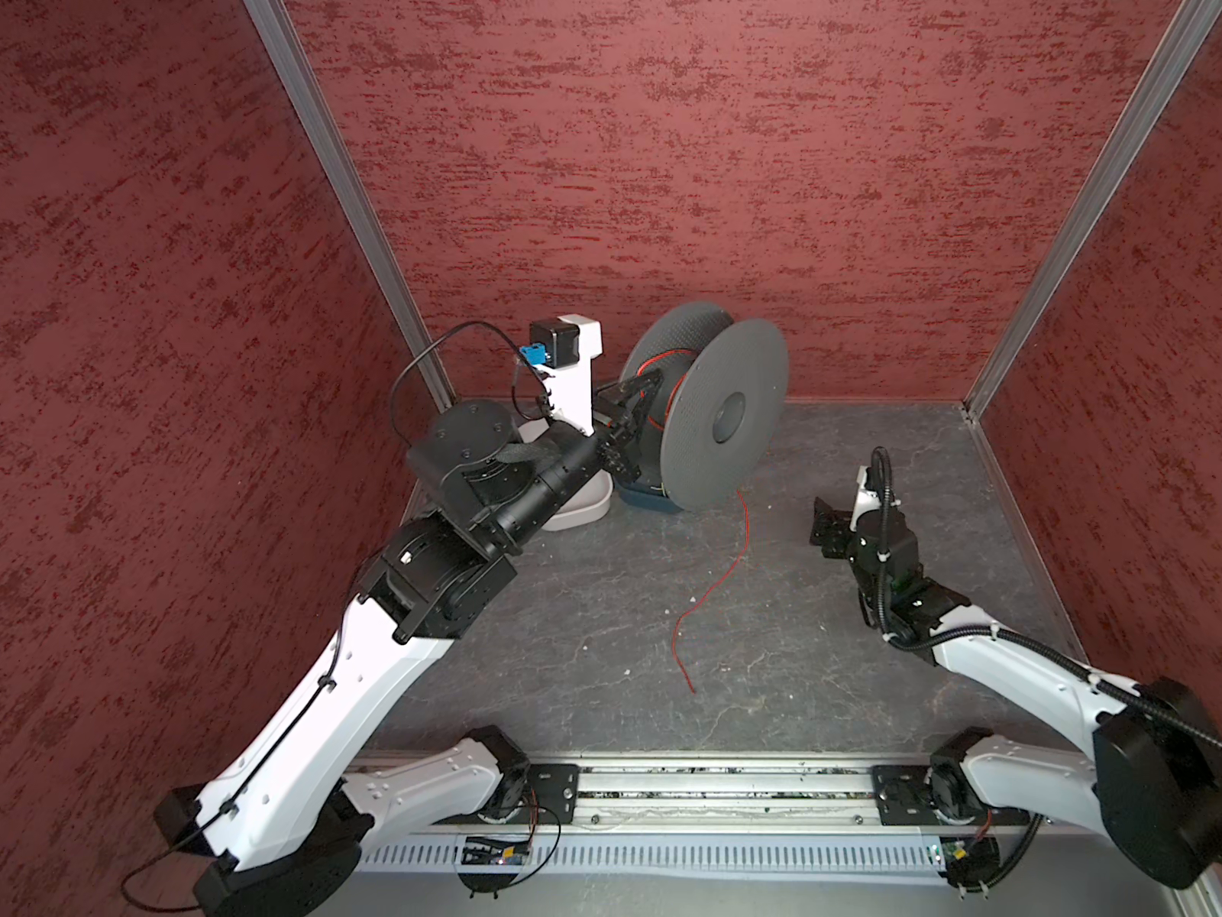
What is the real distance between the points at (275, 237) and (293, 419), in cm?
24.9
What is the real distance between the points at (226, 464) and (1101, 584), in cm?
127.6
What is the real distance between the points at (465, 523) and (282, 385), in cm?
58.0
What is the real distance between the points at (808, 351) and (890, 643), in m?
0.683
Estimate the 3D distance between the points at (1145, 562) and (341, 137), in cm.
136.3
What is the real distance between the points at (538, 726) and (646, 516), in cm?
39.2
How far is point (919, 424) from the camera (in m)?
1.205
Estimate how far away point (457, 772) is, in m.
0.593
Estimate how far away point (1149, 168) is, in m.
0.807
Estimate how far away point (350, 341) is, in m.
0.928
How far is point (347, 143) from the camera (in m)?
0.858
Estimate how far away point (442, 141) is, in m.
0.847
